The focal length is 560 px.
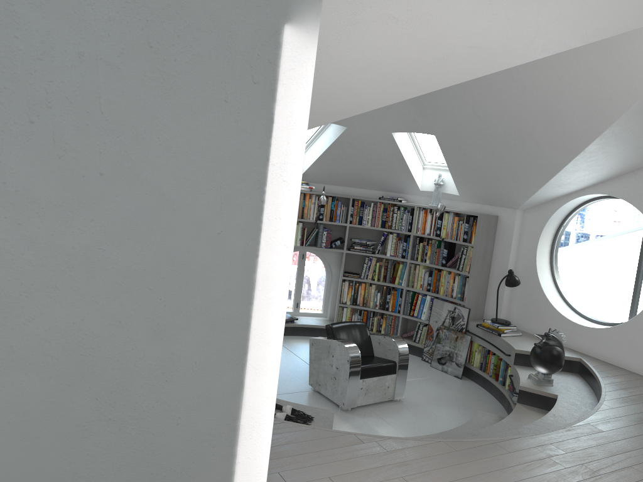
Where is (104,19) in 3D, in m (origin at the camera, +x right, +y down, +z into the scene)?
(-0.74, -0.70, 1.90)

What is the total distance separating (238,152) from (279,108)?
0.25 metres

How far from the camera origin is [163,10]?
199 cm

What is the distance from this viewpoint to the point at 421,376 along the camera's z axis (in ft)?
22.4

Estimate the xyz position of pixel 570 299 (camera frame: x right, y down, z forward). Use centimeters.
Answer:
(984, 298, 2200)

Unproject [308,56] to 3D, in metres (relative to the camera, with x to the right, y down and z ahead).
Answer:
(-0.05, -0.69, 2.30)

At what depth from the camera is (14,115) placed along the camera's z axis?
1805mm

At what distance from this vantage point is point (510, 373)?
20.3ft

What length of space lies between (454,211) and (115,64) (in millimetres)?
5872

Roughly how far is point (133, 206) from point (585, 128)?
4.10 metres

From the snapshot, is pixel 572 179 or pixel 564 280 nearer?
pixel 572 179

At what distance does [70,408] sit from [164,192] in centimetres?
85

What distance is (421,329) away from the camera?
7.59m

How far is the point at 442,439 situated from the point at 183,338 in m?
2.57

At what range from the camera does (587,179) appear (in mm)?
5951

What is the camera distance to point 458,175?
703 cm

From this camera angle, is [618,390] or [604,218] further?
[604,218]

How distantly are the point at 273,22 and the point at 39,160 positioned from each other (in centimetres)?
102

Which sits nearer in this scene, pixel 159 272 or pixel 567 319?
pixel 159 272

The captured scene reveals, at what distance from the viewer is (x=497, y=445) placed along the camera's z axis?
12.0 feet

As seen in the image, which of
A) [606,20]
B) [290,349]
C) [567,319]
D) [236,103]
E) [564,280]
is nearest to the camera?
[236,103]

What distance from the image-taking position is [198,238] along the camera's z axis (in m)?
2.17

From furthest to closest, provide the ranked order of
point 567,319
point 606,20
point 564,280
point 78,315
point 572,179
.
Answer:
point 564,280 → point 567,319 → point 572,179 → point 606,20 → point 78,315
